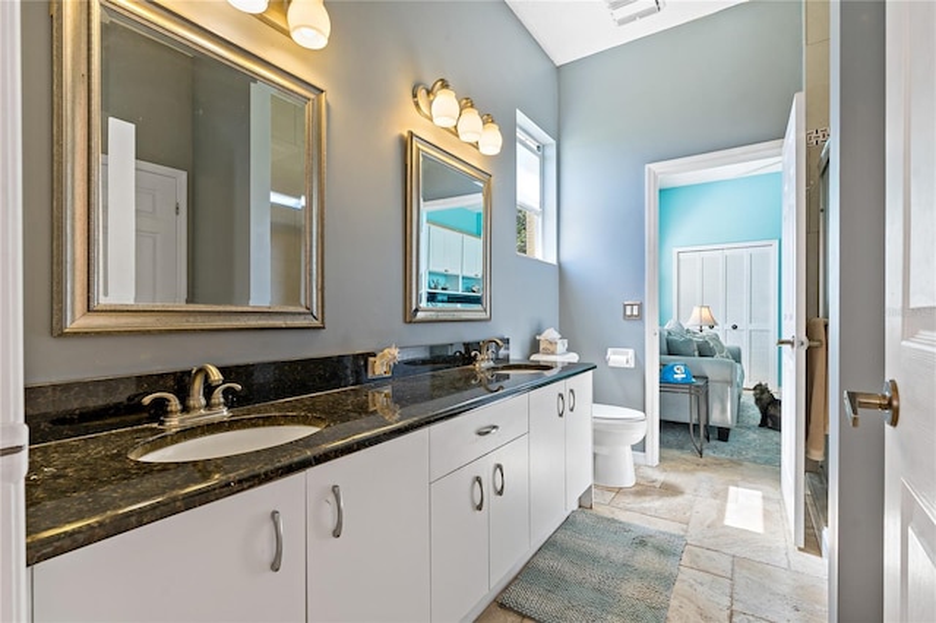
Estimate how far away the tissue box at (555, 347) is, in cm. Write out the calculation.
Edge pixels: (538, 347), (567, 346)
Actual size: about 19.6 cm
Size in pixels = sqrt((567 - 538)^2 + (347 - 346)^2) = 29 px
Focal length: about 450 px
Distance from the camera = focal length * actual size / size in pixels = 450 * 19.6 / 29 = 304.1 cm
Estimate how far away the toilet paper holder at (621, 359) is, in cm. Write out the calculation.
Edge pixels: (605, 358), (635, 358)
Actual size: about 21.4 cm
Size in pixels = 635 - 605 = 30 px
Distance from the camera = focal length * actual size / size in pixels = 450 * 21.4 / 30 = 321.0 cm
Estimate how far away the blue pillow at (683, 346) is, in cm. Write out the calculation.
Edge pixels: (666, 344), (697, 345)
Actual size: about 26.0 cm
Size in pixels = sqrt((697 - 666)^2 + (345 - 344)^2) = 31 px
Distance from the camera = focal length * actual size / size in pixels = 450 * 26.0 / 31 = 377.4 cm
